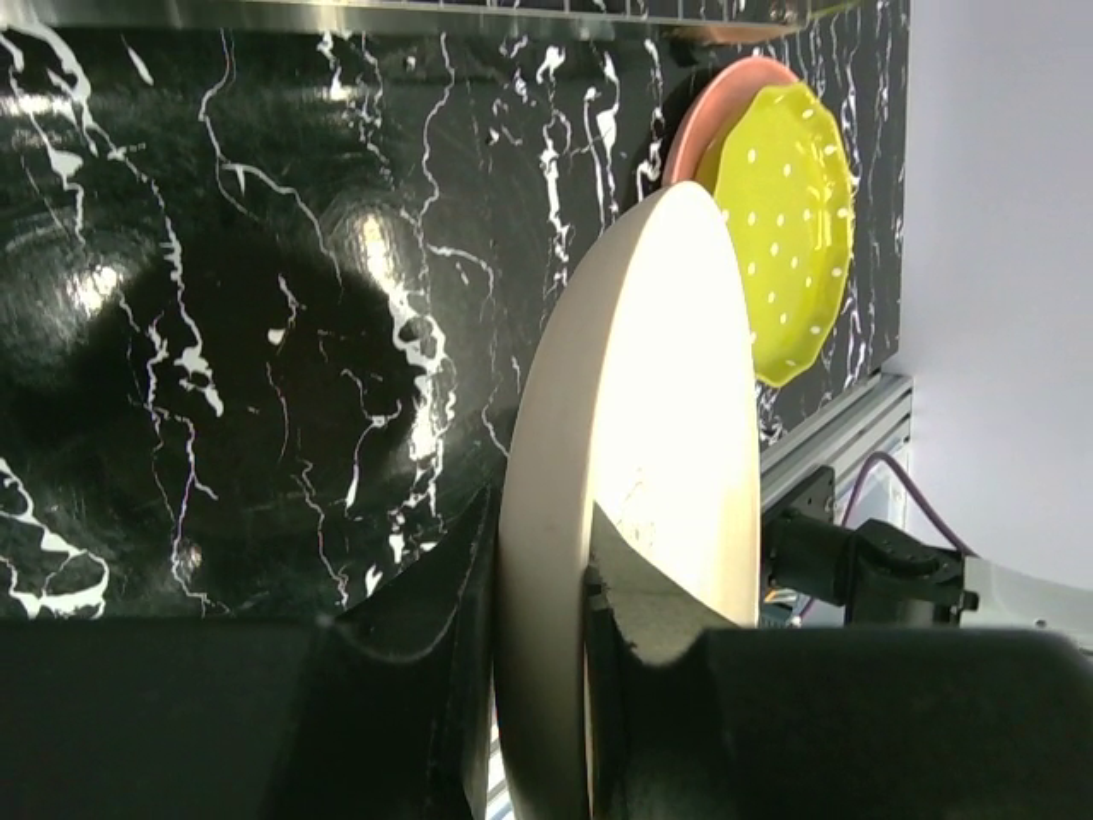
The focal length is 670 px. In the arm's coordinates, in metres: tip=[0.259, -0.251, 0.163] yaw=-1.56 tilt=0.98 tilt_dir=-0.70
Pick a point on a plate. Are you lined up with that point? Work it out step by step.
Plate: at (776, 169)
Where the gripper would land, going straight down: (268, 410)
Error right in the picture ≈ 0.335 m
Error up in the picture ≈ 0.130 m
Picture right, in the arm's axes = (cos(yaw), sin(yaw)) = (cos(-1.56), sin(-1.56)) = (0.011, -1.000)
Picture up, in the arm's axes = (-sin(yaw), cos(yaw)) = (1.000, 0.011)
Move = error right × picture right + error up × picture up = 0.335 × (0.011, -1.000) + 0.130 × (1.000, 0.011) = (0.134, -0.334) m
Target = tip + move = (0.259, -0.251) + (0.134, -0.334) = (0.393, -0.585) m
Length of the move = √(0.134² + (-0.334)²) = 0.360 m
Lined up (within 0.02 m)? 0.360 ≥ 0.02, so no
